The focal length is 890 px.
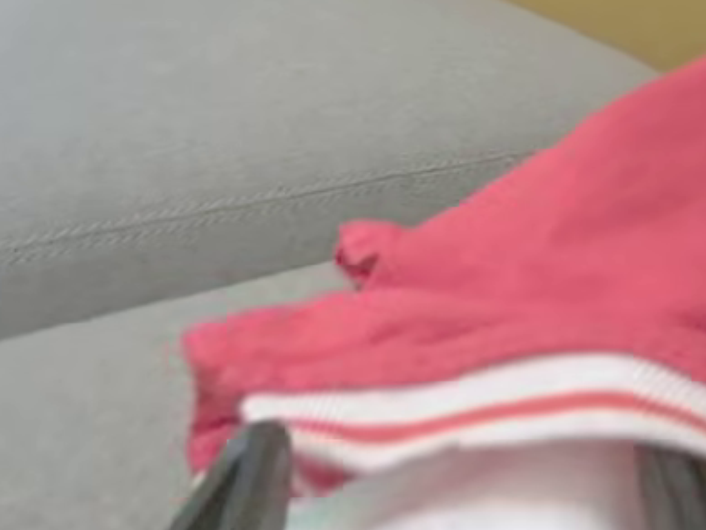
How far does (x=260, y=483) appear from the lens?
3.62 inches

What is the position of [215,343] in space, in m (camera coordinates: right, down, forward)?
(-0.022, 0.013, 0.145)

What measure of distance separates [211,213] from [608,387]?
14.60 inches

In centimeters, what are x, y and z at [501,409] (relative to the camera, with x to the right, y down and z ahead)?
(1.8, 1.7, 10.5)

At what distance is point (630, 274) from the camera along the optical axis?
0.122 m

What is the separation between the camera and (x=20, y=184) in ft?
1.469

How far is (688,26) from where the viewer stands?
0.677 meters

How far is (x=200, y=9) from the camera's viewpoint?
65.2 cm

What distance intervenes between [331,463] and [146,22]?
555 mm

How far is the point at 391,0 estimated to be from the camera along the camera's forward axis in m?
0.709

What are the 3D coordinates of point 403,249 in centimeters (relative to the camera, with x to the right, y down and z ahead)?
(0.9, -0.2, 15.1)

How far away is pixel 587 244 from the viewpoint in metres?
0.133

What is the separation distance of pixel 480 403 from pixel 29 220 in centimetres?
36.7

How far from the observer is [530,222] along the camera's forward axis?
0.139 meters

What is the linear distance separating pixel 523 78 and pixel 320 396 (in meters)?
0.480

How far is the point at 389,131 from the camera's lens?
50.3 centimetres

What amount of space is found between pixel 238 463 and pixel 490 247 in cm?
6.1
